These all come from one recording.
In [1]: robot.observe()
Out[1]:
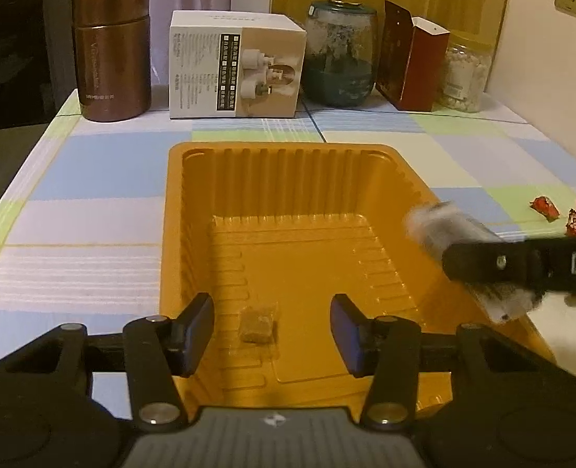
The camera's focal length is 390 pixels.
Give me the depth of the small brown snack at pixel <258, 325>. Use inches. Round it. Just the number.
10

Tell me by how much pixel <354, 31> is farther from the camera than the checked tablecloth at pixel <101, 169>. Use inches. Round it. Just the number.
5

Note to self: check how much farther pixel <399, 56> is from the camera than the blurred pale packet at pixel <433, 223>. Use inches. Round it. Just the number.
15

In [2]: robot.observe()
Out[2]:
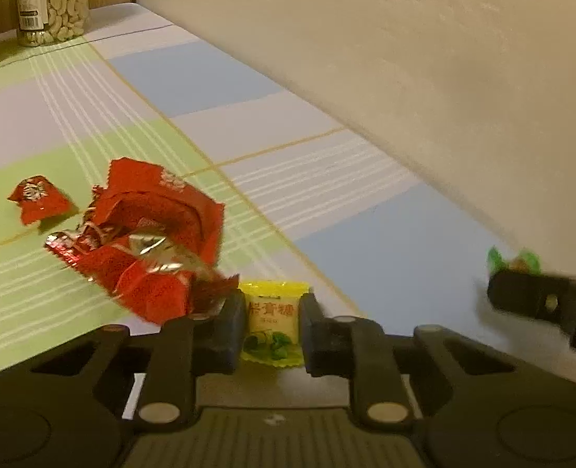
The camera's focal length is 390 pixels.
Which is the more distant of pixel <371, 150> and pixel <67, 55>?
pixel <67, 55>

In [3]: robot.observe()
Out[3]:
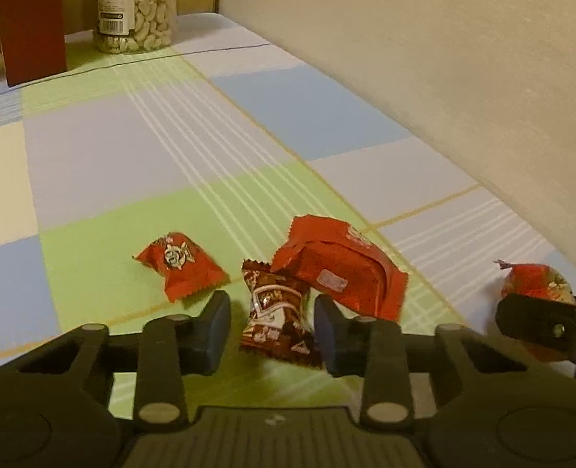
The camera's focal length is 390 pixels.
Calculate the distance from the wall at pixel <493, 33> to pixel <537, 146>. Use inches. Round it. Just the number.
3

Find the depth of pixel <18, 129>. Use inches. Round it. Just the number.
10

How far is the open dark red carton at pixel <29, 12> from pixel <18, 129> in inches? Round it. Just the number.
5

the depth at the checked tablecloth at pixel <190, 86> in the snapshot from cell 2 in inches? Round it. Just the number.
13

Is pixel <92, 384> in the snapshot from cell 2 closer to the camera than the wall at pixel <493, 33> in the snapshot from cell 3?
Yes.

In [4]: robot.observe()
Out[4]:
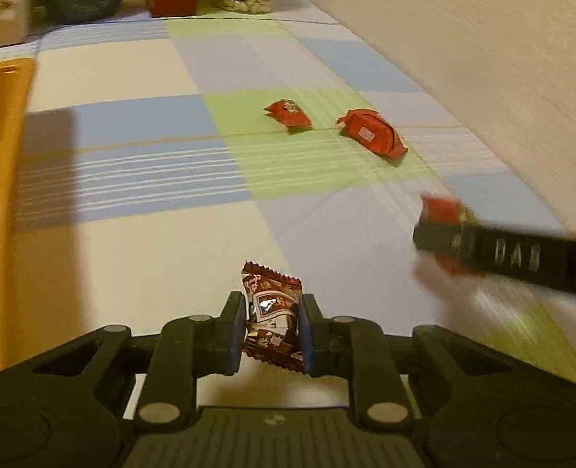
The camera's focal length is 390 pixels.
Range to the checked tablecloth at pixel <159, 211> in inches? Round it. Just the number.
10

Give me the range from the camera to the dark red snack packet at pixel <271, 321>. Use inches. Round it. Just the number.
6

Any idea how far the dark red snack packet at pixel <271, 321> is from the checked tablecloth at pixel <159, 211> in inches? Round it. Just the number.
5

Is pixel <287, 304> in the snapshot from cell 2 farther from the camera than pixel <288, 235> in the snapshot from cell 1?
No.

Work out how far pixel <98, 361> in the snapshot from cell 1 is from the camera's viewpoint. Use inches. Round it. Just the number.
4

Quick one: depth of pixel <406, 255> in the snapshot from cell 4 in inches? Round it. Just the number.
10

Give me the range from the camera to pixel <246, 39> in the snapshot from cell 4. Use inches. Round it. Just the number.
18

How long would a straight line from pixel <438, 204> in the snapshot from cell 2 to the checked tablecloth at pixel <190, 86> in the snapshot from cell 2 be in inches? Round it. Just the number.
9

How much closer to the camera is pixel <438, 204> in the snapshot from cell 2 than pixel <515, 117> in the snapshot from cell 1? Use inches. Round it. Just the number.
17

